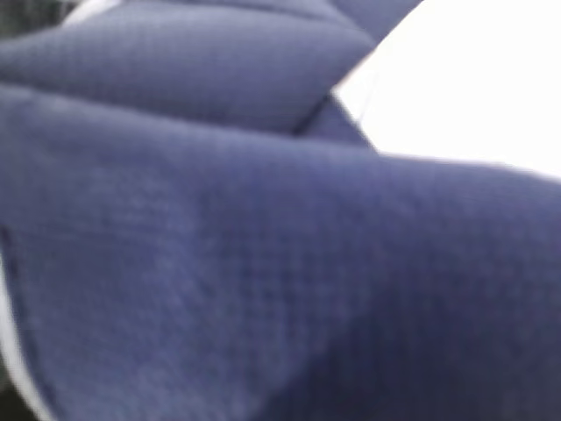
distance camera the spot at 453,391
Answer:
It's about 2.2 inches away.
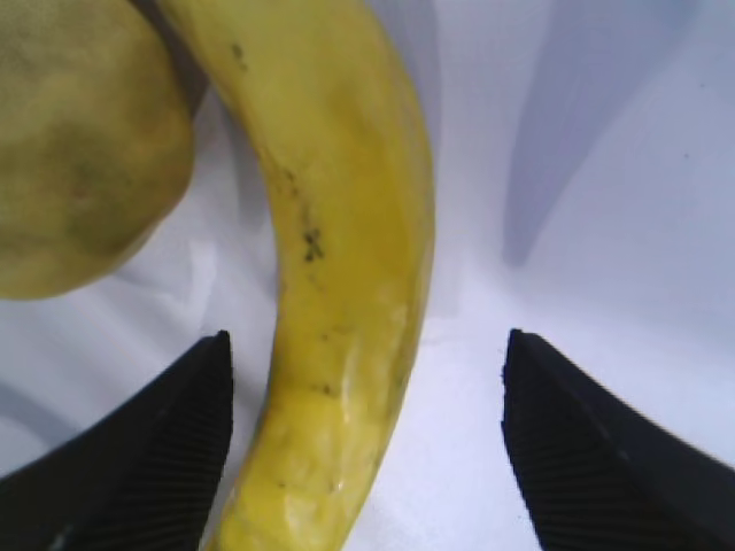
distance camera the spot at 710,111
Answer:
It's about 5.1 inches away.
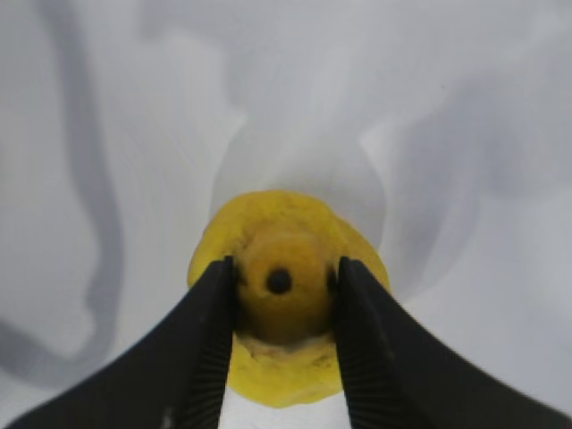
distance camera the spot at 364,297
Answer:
It's about 3.8 inches away.
